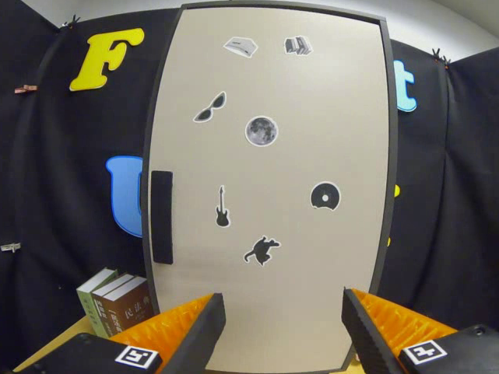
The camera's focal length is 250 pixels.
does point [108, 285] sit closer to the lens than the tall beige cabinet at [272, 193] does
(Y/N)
N
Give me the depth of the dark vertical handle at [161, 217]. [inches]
14.2 in or so.
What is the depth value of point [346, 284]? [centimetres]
About 35.5 cm.
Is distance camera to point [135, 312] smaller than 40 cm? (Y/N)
N
